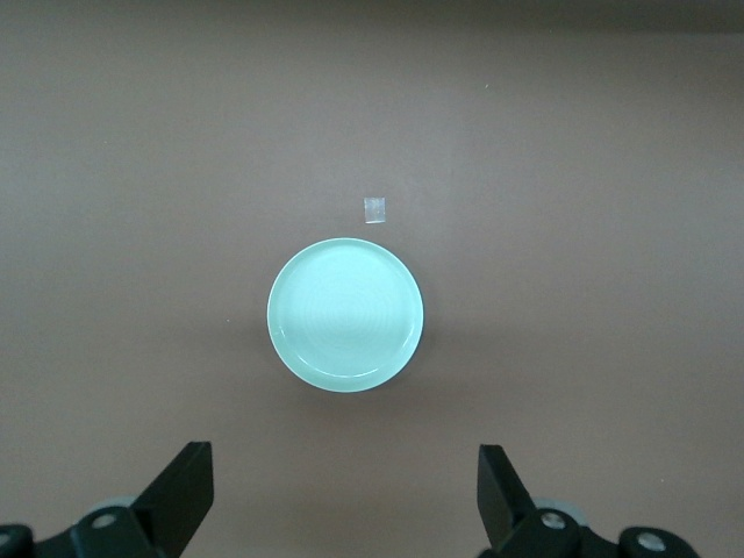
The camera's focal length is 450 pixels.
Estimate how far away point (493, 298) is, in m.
0.551
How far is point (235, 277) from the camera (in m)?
0.549
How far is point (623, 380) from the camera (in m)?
0.559
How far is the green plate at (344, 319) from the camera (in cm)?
53.7
